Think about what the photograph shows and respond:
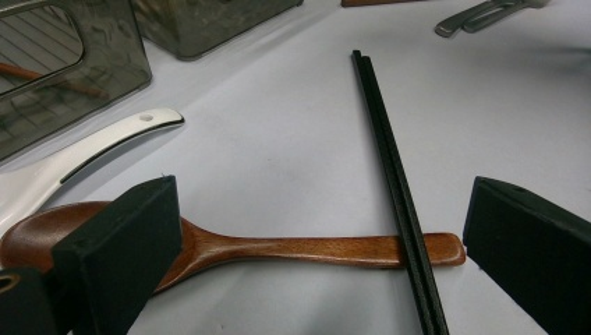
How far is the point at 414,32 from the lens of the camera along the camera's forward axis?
284mm

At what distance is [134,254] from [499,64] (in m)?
0.314

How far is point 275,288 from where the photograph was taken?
0.418 ft

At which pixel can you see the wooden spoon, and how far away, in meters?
(279, 247), 0.129 meters

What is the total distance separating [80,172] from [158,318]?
0.086m

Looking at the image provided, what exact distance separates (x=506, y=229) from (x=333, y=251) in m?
0.072

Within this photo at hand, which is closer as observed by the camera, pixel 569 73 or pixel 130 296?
pixel 130 296

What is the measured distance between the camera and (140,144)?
0.541 ft

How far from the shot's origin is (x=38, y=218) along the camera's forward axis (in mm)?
115

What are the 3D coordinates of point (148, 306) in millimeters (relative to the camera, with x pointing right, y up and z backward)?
(-57, -54, -117)

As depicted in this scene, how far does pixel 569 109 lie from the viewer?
0.236 metres

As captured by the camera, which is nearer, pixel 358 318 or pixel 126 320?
pixel 126 320

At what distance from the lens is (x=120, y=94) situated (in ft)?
0.593

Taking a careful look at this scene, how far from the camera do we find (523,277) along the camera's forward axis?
2.73 inches

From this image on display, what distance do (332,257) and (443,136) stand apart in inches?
4.80

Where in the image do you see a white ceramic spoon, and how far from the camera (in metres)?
[89,158], 0.141 metres

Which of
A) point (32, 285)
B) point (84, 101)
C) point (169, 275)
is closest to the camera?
point (32, 285)

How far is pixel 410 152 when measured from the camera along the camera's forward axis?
18.6 centimetres

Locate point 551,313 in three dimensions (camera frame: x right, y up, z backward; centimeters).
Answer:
(5.4, -3.1, -6.4)
